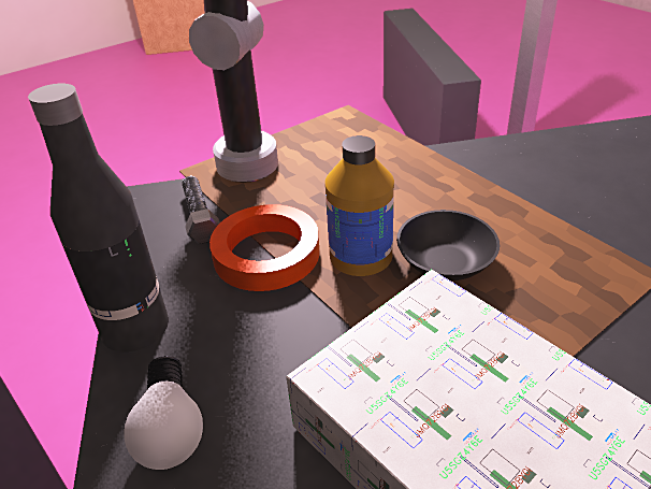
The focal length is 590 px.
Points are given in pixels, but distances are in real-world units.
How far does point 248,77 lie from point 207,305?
0.263 metres

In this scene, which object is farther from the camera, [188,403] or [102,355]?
[102,355]

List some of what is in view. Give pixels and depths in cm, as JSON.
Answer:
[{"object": "box", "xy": [478, 423], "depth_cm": 38.5}, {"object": "bottle", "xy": [360, 210], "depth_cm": 53.6}, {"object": "bolt", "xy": [200, 214], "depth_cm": 63.3}]

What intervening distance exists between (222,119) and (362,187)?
247 mm

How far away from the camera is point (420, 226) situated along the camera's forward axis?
0.613 m

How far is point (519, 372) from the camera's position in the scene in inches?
16.30

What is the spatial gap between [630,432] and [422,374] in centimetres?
13.6

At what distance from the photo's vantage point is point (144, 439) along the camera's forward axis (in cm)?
41.4

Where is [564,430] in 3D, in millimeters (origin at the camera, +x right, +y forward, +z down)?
(152, 378, 118)

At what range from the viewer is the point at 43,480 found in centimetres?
101.6

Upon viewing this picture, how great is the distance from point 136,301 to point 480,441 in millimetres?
295

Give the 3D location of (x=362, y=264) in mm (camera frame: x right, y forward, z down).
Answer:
(36, 579, 20)

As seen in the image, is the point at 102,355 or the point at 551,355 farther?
the point at 102,355

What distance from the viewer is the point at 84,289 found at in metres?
0.493

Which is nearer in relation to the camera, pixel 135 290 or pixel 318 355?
pixel 318 355

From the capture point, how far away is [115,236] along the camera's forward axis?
1.516ft

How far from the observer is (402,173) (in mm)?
726

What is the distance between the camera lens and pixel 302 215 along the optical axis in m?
0.630
